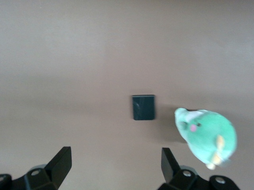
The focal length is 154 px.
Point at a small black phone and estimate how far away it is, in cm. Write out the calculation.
Pixel: (143, 107)
Edges: (143, 95), (144, 120)
Apparent span = sqrt((144 - 143)^2 + (120 - 95)^2) = 25 px
Physical span: about 8.6 cm
Depth = focal length * physical span / apparent span = 154 * 8.6 / 25 = 53.0 cm
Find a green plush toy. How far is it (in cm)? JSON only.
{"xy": [206, 137], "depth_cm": 33.4}
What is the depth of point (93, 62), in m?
0.498
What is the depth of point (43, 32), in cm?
49.2
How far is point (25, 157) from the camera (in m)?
0.614
